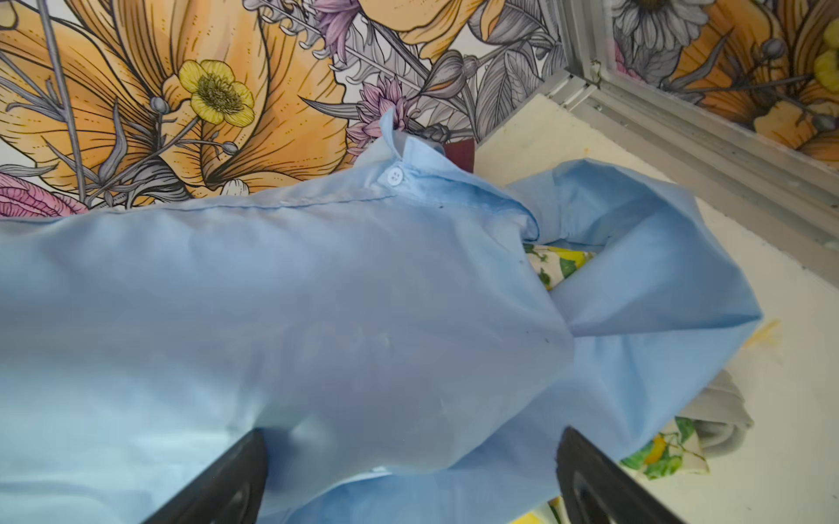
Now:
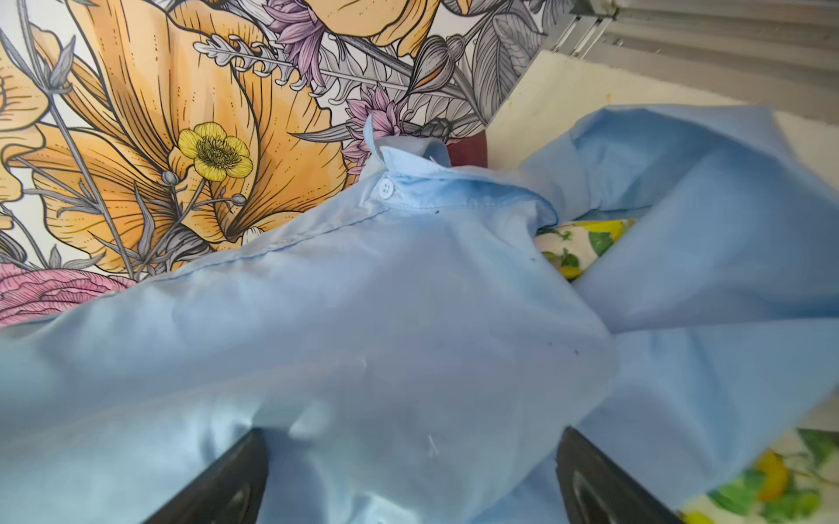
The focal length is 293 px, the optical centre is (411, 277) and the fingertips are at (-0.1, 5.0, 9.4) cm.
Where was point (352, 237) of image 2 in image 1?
[366, 211]
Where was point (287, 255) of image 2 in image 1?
[304, 213]
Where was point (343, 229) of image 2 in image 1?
[355, 203]
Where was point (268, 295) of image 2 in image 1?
[284, 248]
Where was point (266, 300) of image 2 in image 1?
[282, 252]
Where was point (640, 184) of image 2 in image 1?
[598, 226]
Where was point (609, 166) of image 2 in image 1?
[578, 206]
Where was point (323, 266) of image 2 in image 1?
[340, 232]
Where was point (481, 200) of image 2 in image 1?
[480, 205]
